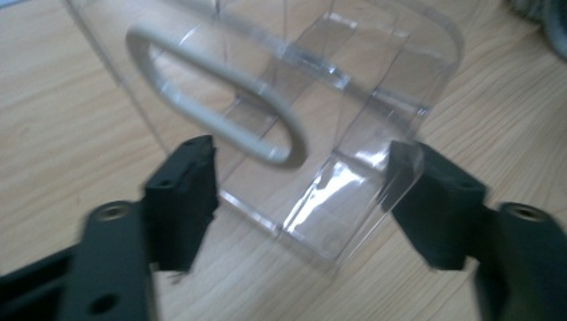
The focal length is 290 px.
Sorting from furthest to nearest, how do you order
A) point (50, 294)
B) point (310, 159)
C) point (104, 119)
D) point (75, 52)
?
point (75, 52)
point (104, 119)
point (310, 159)
point (50, 294)

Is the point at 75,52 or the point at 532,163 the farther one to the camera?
the point at 75,52

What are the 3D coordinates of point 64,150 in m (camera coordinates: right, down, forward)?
(-0.173, -0.008, 0.228)

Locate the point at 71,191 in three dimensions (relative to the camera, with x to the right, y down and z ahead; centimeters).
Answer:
(-15.5, 2.3, 21.0)

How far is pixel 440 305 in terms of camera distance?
0.173 m

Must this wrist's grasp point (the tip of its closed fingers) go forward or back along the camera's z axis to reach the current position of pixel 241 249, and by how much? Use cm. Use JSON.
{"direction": "forward", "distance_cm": 7.8}

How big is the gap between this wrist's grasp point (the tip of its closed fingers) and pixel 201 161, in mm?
42

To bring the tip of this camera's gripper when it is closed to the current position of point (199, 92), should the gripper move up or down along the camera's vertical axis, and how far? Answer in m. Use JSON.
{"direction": "up", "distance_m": 0.063}

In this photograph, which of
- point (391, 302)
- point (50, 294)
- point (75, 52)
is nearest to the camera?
point (50, 294)

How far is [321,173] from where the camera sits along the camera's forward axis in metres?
0.218

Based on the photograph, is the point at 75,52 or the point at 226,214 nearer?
the point at 226,214

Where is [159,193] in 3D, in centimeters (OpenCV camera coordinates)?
(-3.1, 0.8, 7.1)

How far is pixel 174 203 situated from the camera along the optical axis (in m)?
0.072

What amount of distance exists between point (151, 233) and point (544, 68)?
0.372 metres

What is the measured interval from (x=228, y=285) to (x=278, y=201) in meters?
0.064

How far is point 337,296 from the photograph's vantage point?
176 mm

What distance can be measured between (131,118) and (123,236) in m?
0.211

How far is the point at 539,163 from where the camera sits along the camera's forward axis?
0.225 metres

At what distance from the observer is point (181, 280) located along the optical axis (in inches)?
7.07

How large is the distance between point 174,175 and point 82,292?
3.3cm

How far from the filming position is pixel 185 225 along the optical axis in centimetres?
7.7

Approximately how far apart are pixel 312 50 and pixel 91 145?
0.218 m

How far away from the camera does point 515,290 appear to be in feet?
0.180

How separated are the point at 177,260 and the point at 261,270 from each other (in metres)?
0.115

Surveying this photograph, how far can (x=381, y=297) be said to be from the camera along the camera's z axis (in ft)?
0.576

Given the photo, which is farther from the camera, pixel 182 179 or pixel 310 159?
pixel 310 159

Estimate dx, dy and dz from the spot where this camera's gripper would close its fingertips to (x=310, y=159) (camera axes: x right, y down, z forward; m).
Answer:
(0.011, -0.002, 0.112)
